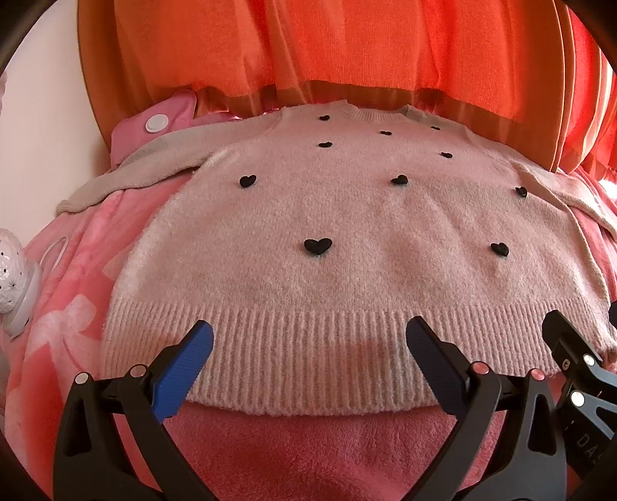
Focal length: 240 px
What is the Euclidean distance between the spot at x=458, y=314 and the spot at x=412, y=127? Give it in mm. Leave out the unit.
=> 387
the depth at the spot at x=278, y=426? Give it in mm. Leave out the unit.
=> 102
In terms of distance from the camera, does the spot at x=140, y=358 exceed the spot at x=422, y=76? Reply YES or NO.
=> NO.
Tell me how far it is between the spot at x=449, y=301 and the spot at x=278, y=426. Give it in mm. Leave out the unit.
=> 132
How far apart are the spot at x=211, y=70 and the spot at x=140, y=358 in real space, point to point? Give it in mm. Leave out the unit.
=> 472
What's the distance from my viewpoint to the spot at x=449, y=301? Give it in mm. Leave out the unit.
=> 139
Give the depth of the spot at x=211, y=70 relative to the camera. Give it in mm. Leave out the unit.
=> 323
